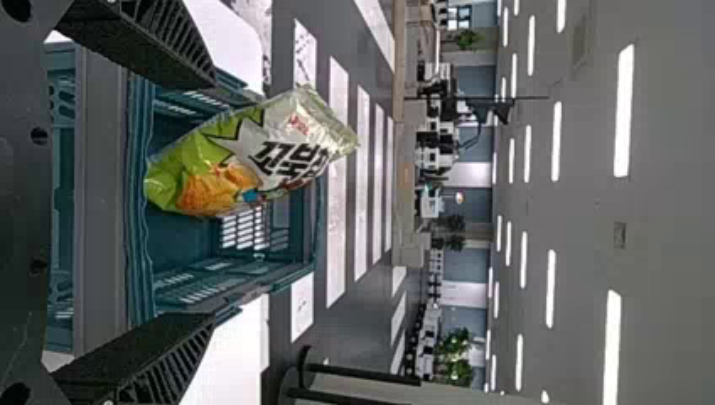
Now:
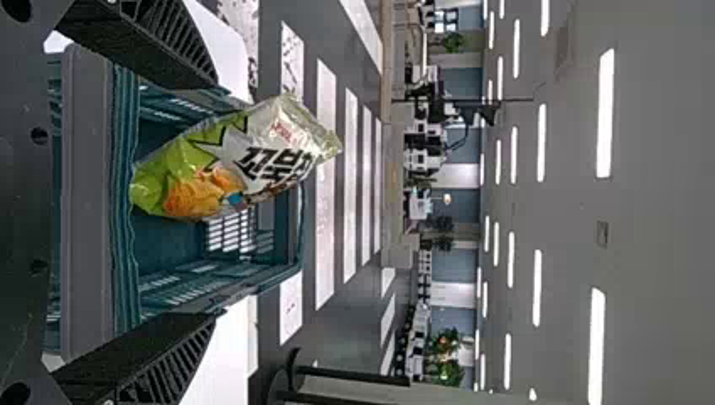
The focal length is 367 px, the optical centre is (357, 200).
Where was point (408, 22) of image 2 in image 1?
[421, 20]
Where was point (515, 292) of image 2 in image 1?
[527, 293]
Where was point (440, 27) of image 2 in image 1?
[453, 24]
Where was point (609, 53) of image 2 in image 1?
[628, 49]
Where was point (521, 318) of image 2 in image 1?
[534, 318]
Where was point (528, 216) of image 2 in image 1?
[542, 216]
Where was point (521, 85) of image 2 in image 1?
[536, 82]
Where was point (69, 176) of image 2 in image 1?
[83, 170]
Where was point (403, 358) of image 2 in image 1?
[413, 357]
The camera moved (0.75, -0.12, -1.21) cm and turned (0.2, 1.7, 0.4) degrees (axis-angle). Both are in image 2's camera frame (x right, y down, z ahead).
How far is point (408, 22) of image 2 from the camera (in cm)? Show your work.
In image 1: (421, 20)
Lens distortion: small
With the camera's turn undone = (421, 20) rotated by (-0.2, -1.7, -0.4) degrees = (408, 22)
Shift in x = 408 − 408 = 0 px, too small to triangulate
Estimated depth ≈ 658.1 cm
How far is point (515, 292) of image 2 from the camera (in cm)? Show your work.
In image 1: (527, 293)
Lens distortion: small
With the camera's turn undone = (527, 293) rotated by (-0.2, -1.7, -0.4) degrees = (515, 292)
Shift in x = 515 − 515 = 0 px, too small to triangulate
Estimated depth ≈ 769.7 cm
